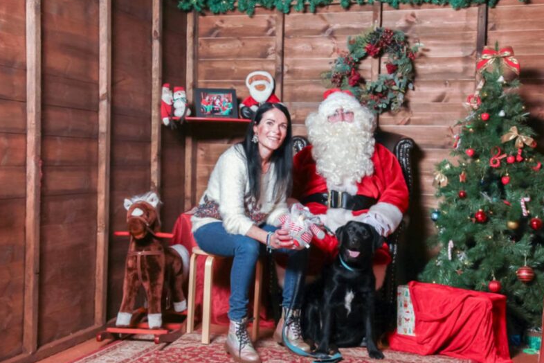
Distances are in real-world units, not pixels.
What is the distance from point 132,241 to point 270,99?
1.57 m

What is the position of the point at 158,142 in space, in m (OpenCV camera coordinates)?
(-0.76, -0.26, 4.16)

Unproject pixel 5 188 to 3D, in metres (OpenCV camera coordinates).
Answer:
(-1.23, 0.03, 2.89)

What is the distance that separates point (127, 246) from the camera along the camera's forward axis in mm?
3860

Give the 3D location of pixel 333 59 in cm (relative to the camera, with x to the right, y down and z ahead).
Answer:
(44, -88, 450)

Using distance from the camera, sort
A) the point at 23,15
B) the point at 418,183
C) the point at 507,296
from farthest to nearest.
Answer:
the point at 418,183
the point at 507,296
the point at 23,15

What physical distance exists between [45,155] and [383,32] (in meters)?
2.37

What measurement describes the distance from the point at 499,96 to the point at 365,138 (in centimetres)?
80

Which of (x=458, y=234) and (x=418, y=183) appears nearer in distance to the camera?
(x=458, y=234)

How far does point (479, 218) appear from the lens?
11.3 feet

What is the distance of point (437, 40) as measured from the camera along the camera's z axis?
4.29m

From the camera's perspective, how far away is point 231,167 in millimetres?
3192

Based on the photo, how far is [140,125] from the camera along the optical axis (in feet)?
13.2

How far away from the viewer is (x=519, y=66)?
4.05 m

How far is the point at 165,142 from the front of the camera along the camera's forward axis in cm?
439

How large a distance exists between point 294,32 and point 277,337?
89.3 inches

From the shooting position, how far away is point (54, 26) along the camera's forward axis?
317 cm

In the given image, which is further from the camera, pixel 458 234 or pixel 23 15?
pixel 458 234

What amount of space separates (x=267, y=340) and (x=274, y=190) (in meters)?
0.84

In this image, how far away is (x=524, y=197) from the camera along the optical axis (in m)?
3.45

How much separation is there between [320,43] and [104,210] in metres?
1.98

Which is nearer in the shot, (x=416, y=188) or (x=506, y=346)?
(x=506, y=346)

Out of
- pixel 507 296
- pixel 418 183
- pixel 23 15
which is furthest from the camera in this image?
pixel 418 183
